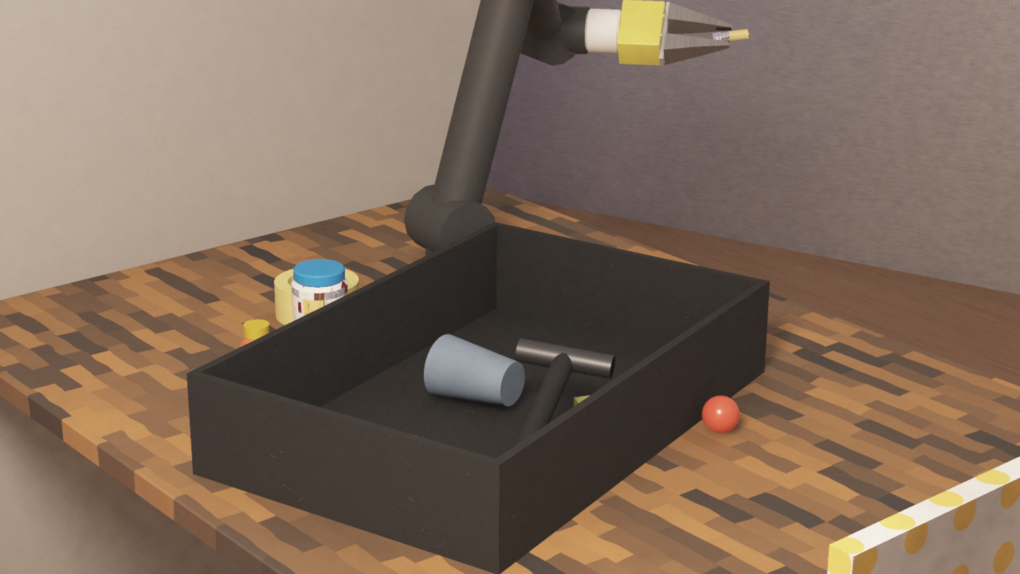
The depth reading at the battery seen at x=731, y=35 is 2.64 meters.
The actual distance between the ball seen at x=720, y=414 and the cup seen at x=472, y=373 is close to 0.29 meters.
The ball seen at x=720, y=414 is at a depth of 2.11 meters.
